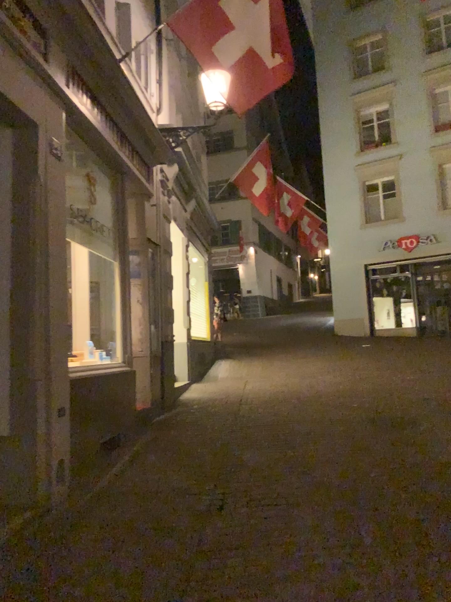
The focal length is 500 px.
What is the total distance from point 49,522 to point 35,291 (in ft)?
5.61

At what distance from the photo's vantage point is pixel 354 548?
10.0 feet

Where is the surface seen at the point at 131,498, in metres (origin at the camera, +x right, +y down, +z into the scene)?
(-0.74, 1.63, 3.99)

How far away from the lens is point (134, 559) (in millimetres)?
3070

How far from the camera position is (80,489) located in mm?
4145

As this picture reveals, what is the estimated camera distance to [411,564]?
2.87m

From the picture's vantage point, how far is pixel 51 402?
392 centimetres

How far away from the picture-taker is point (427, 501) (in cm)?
368

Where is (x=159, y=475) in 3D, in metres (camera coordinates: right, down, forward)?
(-0.58, 1.62, 4.48)

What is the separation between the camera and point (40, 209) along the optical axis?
4.04m

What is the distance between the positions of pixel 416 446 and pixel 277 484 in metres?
1.59

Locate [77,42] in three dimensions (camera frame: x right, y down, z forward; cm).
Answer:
(-132, -225, 447)

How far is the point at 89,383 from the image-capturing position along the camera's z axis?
4.73 m

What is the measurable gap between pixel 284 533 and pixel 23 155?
3.47 meters

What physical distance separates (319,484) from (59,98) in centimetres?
392

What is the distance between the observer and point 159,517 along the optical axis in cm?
365
